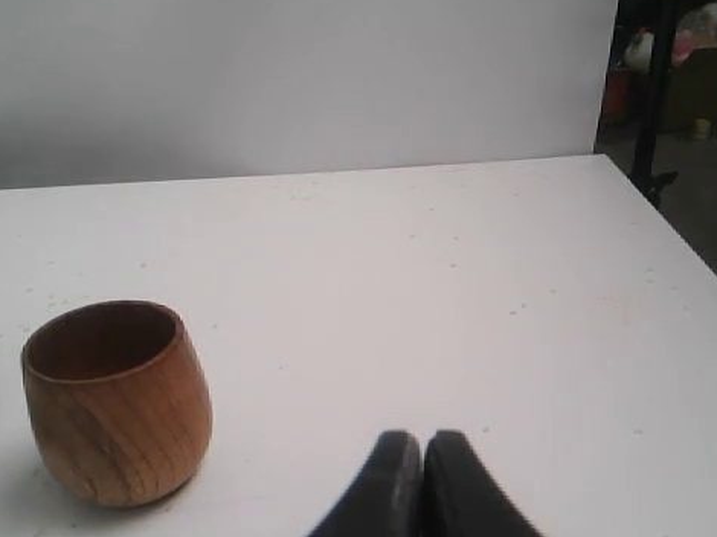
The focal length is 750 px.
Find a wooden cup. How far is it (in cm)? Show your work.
Location: (122, 458)
Edges: (96, 304), (141, 503)
Apparent span = √((141 - 96)² + (503 - 304)²) = 204 px
Physical span ≈ 9.4 cm
Depth = focal length · physical span / apparent span = 750 · 9.4 / 204 = 34.6 cm
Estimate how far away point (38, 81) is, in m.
0.654
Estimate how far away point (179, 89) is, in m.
0.665
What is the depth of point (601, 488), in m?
0.359
